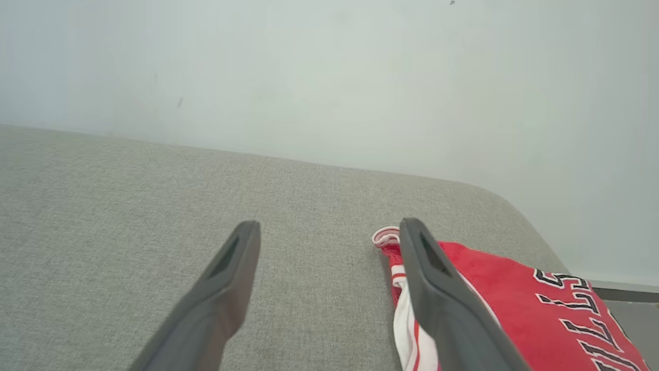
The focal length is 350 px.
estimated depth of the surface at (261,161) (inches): 16.7
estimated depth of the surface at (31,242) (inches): 9.9
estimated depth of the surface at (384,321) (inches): 9.5
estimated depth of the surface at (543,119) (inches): 22.0
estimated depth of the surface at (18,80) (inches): 21.4
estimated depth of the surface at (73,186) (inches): 12.5
